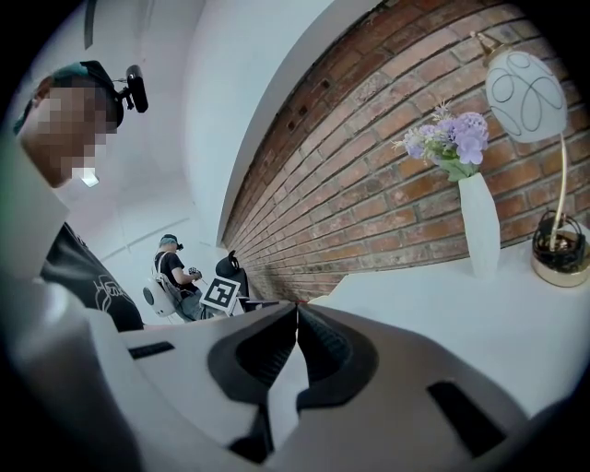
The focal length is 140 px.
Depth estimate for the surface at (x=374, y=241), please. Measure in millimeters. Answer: Approximately 425 mm.
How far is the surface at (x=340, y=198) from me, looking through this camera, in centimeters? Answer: The camera is 45.5 cm from the surface at (x=340, y=198).
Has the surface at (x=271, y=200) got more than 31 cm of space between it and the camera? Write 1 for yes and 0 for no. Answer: 1
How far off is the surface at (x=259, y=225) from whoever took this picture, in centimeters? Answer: Roughly 98.7 cm from the viewpoint.
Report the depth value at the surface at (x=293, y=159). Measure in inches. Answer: 20.8 in or so.
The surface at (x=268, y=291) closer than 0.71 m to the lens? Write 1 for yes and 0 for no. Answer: 0
